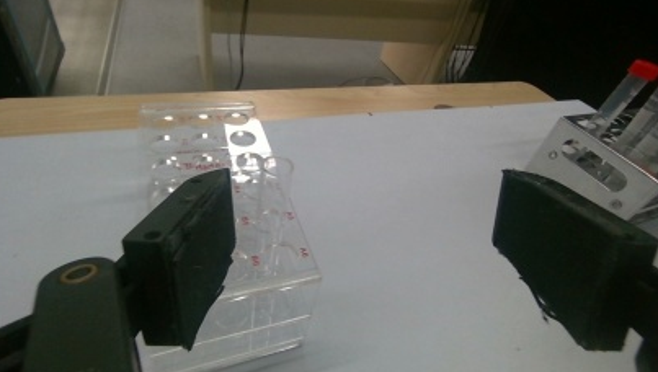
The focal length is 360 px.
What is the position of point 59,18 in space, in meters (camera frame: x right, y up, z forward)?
(-1.533, 0.954, 1.991)

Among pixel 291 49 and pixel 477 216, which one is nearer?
pixel 477 216

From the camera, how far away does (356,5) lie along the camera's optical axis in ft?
4.84

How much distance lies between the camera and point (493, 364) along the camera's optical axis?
0.22m

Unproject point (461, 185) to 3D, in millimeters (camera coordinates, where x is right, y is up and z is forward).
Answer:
(133, 1, 356)

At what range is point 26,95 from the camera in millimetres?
1134

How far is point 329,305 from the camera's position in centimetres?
23.3

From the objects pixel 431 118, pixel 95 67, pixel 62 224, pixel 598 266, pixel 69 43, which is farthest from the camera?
pixel 69 43

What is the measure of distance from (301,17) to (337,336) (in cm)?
144.4

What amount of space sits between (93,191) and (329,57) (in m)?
2.12

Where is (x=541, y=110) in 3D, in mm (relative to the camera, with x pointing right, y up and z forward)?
(317, 114, 527)

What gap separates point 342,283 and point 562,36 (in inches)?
51.42

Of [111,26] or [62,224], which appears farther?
[111,26]

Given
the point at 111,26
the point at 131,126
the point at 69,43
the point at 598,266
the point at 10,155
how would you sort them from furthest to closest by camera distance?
the point at 111,26 > the point at 69,43 > the point at 131,126 > the point at 10,155 > the point at 598,266

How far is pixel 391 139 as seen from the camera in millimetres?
394

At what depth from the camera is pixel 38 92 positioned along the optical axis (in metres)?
1.21

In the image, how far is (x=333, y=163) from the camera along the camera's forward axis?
1.130ft

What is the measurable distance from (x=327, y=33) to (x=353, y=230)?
55.84 inches

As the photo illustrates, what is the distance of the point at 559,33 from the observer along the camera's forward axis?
1.16 metres

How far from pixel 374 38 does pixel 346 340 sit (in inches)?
63.19

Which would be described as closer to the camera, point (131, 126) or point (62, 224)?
point (62, 224)

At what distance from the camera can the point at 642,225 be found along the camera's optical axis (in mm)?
353
